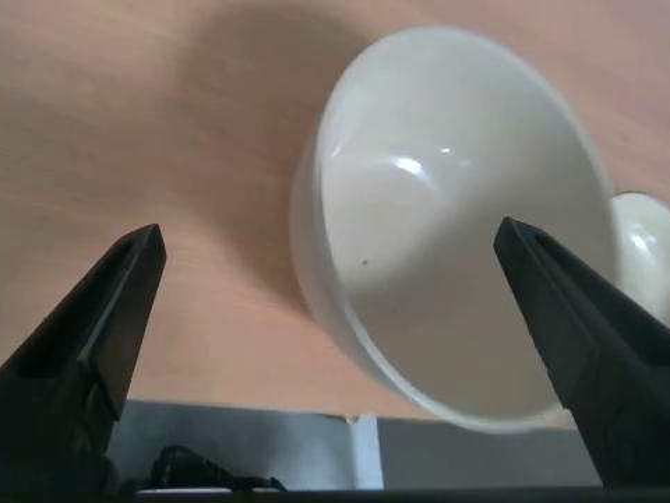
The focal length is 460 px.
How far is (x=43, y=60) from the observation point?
17.5 cm

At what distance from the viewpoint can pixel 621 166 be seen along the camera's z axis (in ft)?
1.116

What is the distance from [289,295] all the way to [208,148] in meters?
0.075

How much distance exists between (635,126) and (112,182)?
373 mm

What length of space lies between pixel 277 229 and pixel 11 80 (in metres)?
0.122

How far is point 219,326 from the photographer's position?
0.189m

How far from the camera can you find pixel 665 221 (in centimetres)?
32.6

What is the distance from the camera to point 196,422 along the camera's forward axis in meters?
0.896

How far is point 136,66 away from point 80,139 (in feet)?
0.139

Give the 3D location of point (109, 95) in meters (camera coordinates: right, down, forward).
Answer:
(-0.095, -0.066, 0.185)

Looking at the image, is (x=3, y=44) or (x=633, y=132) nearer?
(x=3, y=44)

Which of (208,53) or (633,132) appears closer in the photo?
(208,53)

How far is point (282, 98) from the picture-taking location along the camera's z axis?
224mm

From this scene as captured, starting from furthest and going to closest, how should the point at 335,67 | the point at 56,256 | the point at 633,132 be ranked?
1. the point at 633,132
2. the point at 335,67
3. the point at 56,256

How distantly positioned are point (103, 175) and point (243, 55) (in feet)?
0.299

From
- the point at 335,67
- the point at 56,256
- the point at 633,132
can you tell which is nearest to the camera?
the point at 56,256

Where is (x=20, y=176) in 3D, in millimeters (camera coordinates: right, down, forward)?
(-119, -28, 162)

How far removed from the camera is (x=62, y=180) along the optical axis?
6.66 inches

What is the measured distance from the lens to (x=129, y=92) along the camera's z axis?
0.189m

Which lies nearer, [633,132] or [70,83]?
[70,83]

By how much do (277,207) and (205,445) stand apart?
2.736 feet

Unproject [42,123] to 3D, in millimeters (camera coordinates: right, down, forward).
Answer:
(-115, -50, 170)

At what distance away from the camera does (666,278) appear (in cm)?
33.7
